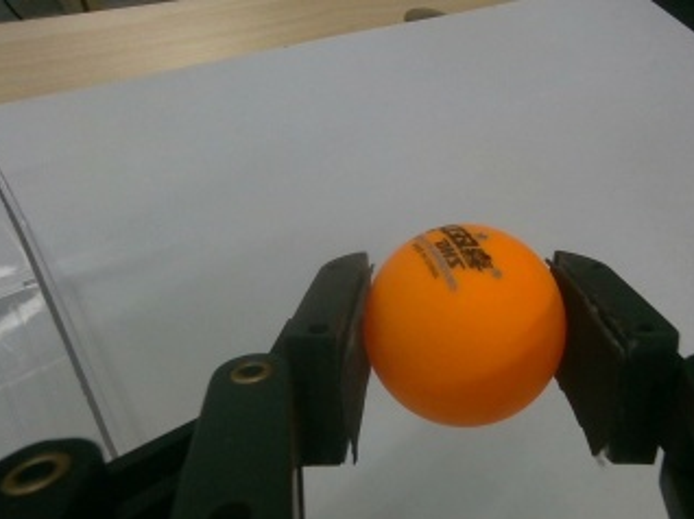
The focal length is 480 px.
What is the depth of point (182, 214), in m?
0.227
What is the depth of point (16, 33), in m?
0.295
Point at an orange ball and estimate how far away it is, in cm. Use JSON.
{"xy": [463, 317], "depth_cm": 6.8}
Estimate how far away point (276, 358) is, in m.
0.071
